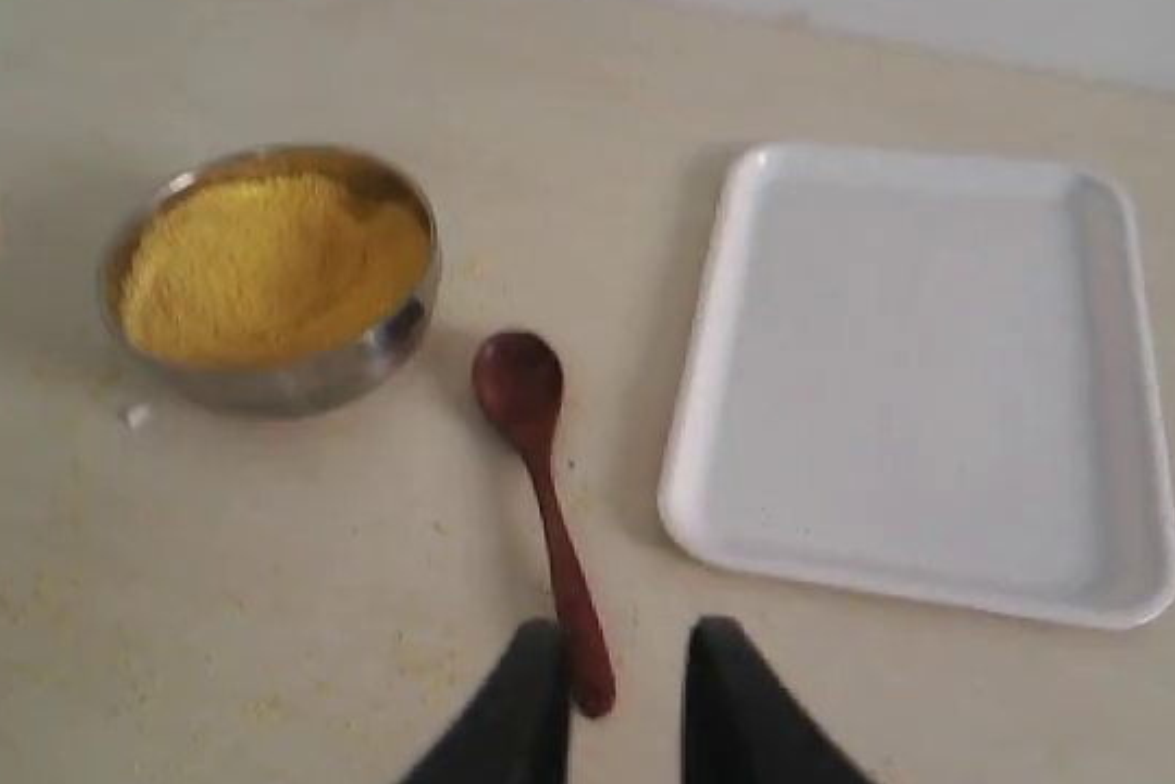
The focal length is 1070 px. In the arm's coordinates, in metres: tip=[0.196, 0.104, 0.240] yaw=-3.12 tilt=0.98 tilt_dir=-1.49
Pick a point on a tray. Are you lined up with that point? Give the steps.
Tray: at (917, 417)
Where the gripper would land if it went straight down: below the picture
Gap right in the picture ≈ 0.106 m
Gap up in the picture ≈ 0.221 m
Picture right, in the arm's axes = (cos(yaw), sin(yaw)) = (cos(-3.12), sin(-3.12)) = (-1.000, -0.022)
Picture up, in the arm's axes = (-sin(yaw), cos(yaw)) = (0.022, -1.000)
Move = gap right × picture right + gap up × picture up = 0.106 × (-1.000, -0.022) + 0.221 × (0.022, -1.000) = (-0.101, -0.223) m
Target = tip + move = (0.196, 0.104) + (-0.101, -0.223) = (0.095, -0.119) m
Distance to move = √((-0.101)² + (-0.223)²) = 0.245 m
Lined up (within 0.02 m)? 0.245 ≥ 0.02, so no
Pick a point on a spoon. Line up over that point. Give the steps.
Spoon: at (516, 373)
Where the gripper would land if it went straight down: below the picture
Gap right in the picture ≈ -0.066 m
Gap up in the picture ≈ 0.240 m
Picture right, in the arm's axes = (cos(yaw), sin(yaw)) = (cos(-3.12), sin(-3.12)) = (-1.000, -0.022)
Picture up, in the arm's axes = (-sin(yaw), cos(yaw)) = (0.022, -1.000)
Move = gap right × picture right + gap up × picture up = -0.066 × (-1.000, -0.022) + 0.240 × (0.022, -1.000) = (0.071, -0.239) m
Target = tip + move = (0.196, 0.104) + (0.071, -0.239) = (0.267, -0.135) m
Distance to move = √(0.071² + (-0.239)²) = 0.249 m
Lined up before the move (within 0.02 m)? 0.249 ≥ 0.02, so no
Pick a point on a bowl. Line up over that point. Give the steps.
Bowl: at (314, 384)
Where the gripper would land if it went straight down: below the picture
Gap right in the picture ≈ -0.140 m
Gap up in the picture ≈ 0.213 m
Picture right, in the arm's axes = (cos(yaw), sin(yaw)) = (cos(-3.12), sin(-3.12)) = (-1.000, -0.022)
Picture up, in the arm's axes = (-sin(yaw), cos(yaw)) = (0.022, -1.000)
Move = gap right × picture right + gap up × picture up = -0.140 × (-1.000, -0.022) + 0.213 × (0.022, -1.000) = (0.145, -0.210) m
Target = tip + move = (0.196, 0.104) + (0.145, -0.210) = (0.341, -0.106) m
Distance to move = √(0.145² + (-0.210)²) = 0.255 m
Lined up before the move (within 0.02 m)? 0.255 ≥ 0.02, so no
